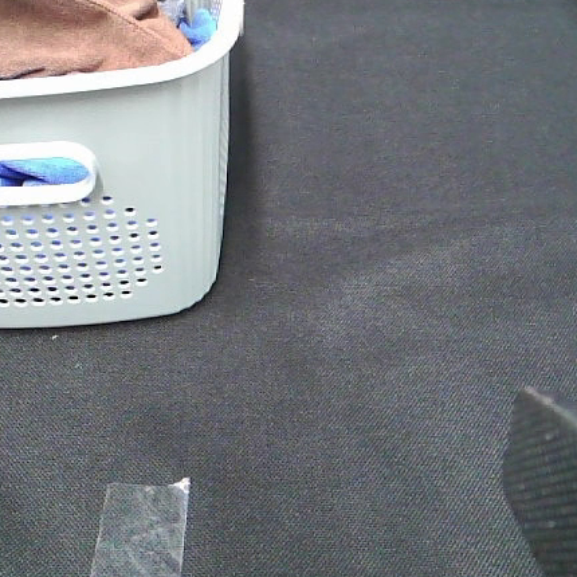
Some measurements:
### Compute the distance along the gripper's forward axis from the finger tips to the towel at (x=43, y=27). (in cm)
~39.9 centimeters

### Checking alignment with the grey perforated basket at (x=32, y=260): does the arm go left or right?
left

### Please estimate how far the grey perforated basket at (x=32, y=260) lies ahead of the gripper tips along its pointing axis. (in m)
~0.234 meters

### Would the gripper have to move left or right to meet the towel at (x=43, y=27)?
left

